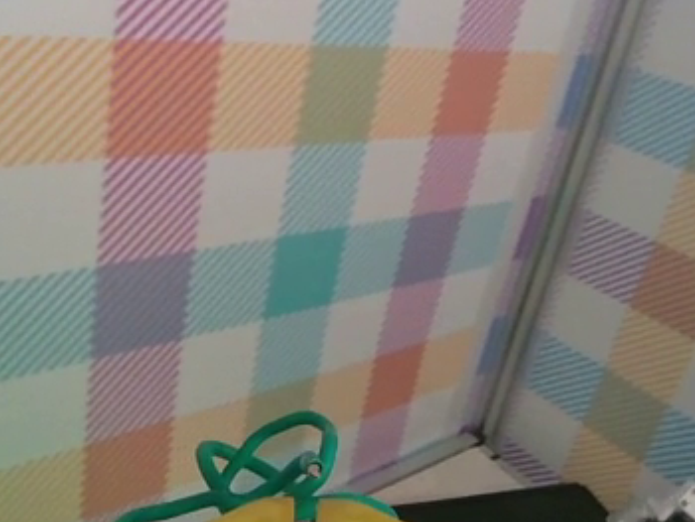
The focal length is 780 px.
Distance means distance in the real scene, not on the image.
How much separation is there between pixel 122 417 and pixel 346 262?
26.4cm

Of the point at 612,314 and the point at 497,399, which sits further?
the point at 497,399

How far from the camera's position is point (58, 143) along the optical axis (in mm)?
527

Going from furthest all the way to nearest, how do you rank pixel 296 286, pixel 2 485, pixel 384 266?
pixel 384 266, pixel 296 286, pixel 2 485

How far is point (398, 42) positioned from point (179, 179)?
0.239 m

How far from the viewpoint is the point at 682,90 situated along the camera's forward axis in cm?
87.3

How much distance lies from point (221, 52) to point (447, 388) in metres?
0.603

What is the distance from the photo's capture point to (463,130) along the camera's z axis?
2.686ft

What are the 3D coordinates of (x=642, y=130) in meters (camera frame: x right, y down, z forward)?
(0.337, -0.151, 0.912)

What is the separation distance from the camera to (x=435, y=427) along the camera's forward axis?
1063 millimetres

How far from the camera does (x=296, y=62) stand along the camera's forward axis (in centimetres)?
63.4

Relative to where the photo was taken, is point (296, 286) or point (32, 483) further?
point (296, 286)

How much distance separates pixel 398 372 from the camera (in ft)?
3.090

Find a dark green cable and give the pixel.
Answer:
(263, 465)

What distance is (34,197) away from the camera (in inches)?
20.94

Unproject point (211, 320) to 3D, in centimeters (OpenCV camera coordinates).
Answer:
(-12.3, 5.4, 69.9)

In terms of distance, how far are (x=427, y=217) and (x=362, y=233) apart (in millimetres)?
95

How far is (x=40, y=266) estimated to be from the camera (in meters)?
0.560
